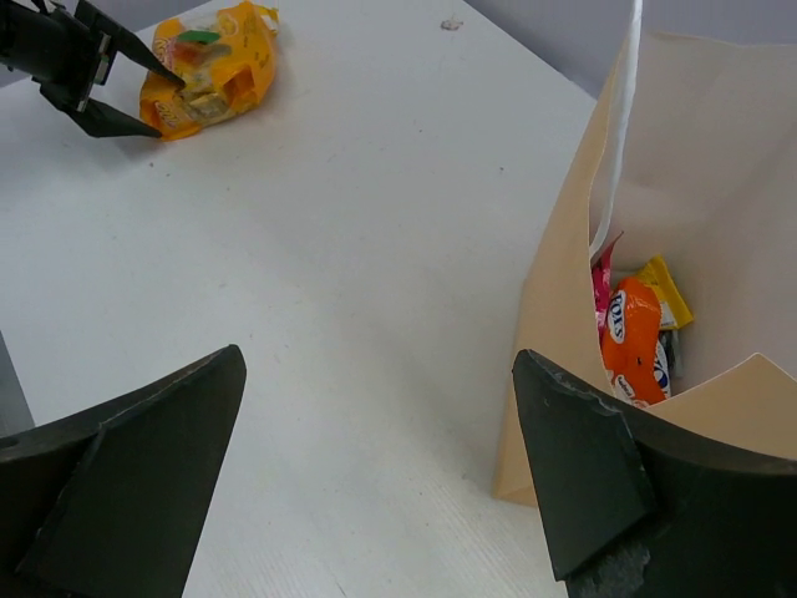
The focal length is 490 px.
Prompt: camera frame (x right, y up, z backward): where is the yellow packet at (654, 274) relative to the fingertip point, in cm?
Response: (21.7, 4.3, -25.0)

